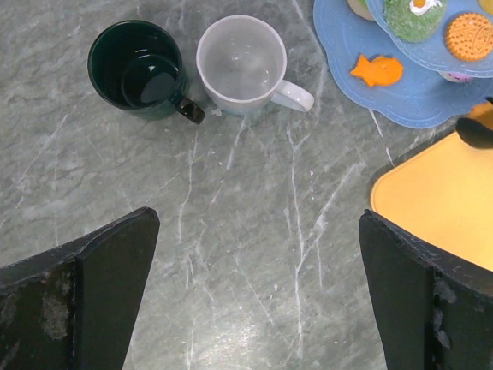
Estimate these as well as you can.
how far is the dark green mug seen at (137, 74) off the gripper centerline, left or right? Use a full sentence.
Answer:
Relative to the jaws, the side-to-side position of the dark green mug seen at (137, 74) is 153 millimeters left.
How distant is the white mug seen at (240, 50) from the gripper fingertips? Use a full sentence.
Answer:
Measured at the fingertips, my distance to the white mug seen at (240, 50) is 317 millimeters.
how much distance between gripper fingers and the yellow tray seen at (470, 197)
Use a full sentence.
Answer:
The gap between the jaw tips and the yellow tray seen at (470, 197) is about 416 millimeters.
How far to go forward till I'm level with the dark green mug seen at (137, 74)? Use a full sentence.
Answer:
The remaining forward travel before the fingers are even with the dark green mug seen at (137, 74) is 277 millimeters.
